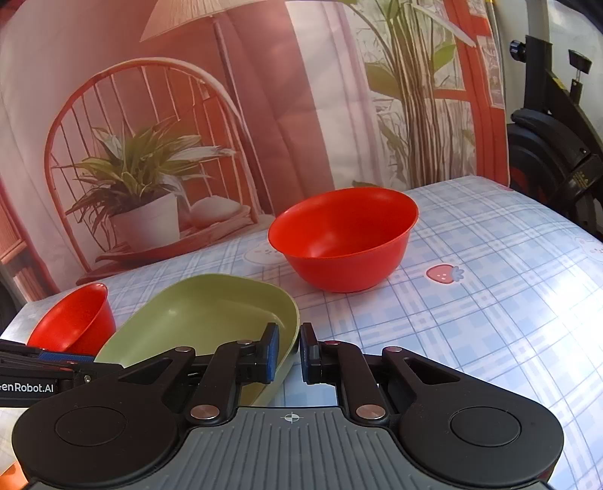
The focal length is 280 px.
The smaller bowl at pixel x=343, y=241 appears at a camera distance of 26.1cm.
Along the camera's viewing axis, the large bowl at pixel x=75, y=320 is 24.6cm out.
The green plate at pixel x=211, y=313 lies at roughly 20.2cm from the camera.
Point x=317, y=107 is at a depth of 39.1cm.
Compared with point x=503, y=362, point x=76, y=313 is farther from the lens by 12.5cm.
